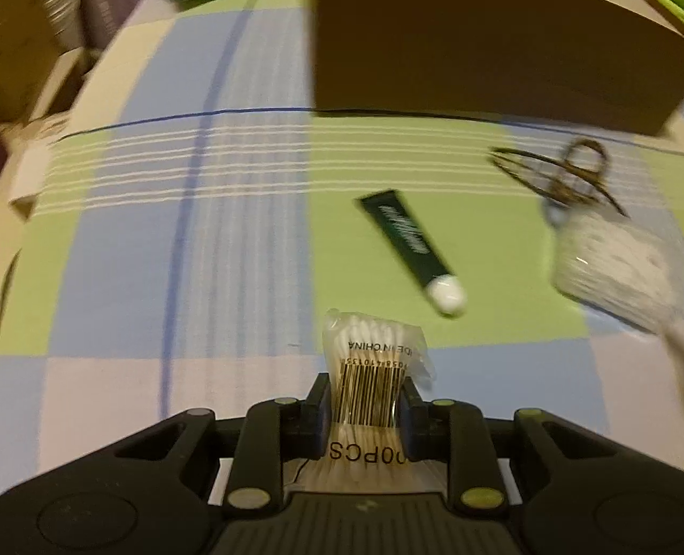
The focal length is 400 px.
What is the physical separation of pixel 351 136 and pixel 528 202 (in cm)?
12.4

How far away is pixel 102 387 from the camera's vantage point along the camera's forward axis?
0.17 metres

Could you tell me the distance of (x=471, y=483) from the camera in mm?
63

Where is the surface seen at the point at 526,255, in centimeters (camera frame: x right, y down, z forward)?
(10.7, -1.3, 21.5)

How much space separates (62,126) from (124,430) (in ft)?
1.35

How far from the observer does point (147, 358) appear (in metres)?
0.17

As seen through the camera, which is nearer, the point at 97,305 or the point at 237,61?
the point at 97,305

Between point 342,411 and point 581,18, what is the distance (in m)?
0.27

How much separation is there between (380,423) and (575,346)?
0.12 m

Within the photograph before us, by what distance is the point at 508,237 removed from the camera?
220mm

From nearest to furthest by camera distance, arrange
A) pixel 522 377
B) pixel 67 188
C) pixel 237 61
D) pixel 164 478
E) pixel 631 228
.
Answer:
pixel 164 478
pixel 522 377
pixel 631 228
pixel 67 188
pixel 237 61

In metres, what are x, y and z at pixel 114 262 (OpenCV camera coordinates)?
(-0.129, -0.009, 0.199)

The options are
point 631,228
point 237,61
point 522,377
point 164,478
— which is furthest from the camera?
point 237,61

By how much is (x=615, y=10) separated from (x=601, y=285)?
186 millimetres

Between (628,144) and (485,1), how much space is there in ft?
0.68

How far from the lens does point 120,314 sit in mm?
185

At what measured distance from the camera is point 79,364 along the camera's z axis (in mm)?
170

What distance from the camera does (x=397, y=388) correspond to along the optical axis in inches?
5.56

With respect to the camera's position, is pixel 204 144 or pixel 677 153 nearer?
pixel 204 144

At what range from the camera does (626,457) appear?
59 mm

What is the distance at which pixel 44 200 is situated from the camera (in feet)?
0.71

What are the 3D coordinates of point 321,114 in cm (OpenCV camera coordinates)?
(-1.5, -11.3, 26.1)

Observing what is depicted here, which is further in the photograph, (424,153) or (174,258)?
(424,153)
